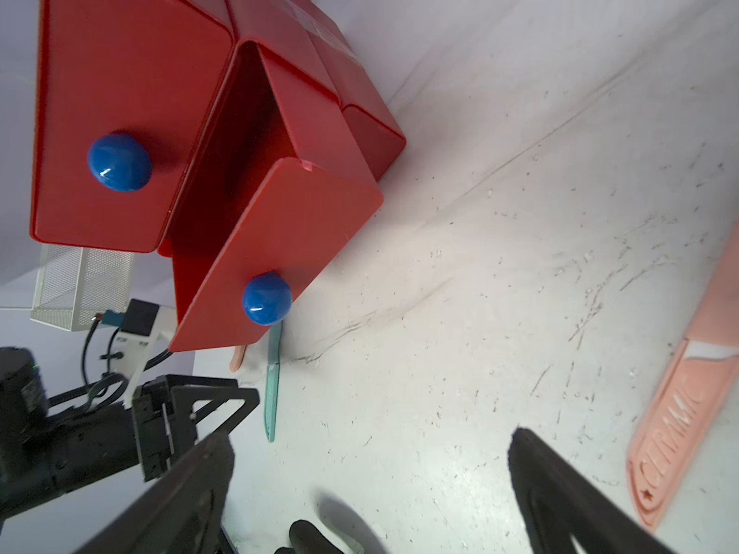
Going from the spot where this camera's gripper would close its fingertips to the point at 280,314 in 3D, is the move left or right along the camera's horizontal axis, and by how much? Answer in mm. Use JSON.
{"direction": "left", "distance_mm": 55}

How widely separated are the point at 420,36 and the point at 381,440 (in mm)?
332

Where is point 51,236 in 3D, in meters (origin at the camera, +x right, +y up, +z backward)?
(-0.222, 0.026, -0.212)

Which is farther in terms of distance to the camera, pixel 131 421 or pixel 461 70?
pixel 131 421

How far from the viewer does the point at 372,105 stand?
0.801 ft

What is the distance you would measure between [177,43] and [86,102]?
5.9cm

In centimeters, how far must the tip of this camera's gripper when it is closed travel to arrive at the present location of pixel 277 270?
12.8

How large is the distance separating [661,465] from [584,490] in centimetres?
12.1

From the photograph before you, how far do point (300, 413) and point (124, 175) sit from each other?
10.68 inches

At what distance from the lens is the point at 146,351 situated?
288 mm

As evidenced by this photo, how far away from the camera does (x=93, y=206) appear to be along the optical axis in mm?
208

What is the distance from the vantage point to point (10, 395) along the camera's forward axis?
0.696 ft

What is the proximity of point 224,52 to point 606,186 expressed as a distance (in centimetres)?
22.1

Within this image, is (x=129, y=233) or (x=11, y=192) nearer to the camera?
(x=129, y=233)

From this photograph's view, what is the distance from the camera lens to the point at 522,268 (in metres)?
0.199

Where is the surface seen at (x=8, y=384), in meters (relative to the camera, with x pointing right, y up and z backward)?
(-0.248, -0.069, -0.210)

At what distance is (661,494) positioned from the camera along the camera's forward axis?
5.74 inches

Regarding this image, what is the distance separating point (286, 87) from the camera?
0.166 meters

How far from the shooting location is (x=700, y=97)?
0.490 ft

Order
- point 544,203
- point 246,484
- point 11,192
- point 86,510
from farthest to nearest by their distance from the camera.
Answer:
1. point 86,510
2. point 11,192
3. point 246,484
4. point 544,203

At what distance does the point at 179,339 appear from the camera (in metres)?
0.219

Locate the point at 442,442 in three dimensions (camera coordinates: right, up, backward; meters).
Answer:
(0.053, -0.111, -0.227)

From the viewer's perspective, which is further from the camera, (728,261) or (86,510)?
(86,510)

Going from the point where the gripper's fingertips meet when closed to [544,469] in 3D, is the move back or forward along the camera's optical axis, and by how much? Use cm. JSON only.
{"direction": "back", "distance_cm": 1.8}

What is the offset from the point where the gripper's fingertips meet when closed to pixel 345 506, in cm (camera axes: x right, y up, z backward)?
(-2.1, -14.7, -19.3)

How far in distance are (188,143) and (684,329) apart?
11.39 inches

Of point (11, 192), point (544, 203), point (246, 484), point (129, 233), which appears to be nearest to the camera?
point (544, 203)
